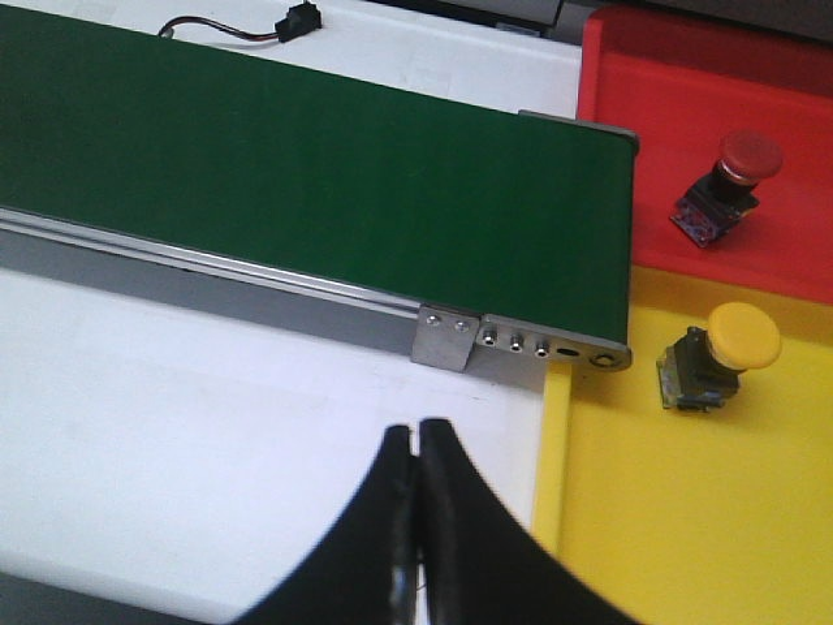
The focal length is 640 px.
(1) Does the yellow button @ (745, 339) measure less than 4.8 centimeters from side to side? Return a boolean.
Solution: True
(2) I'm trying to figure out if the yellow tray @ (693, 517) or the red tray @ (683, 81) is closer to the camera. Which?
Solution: The yellow tray
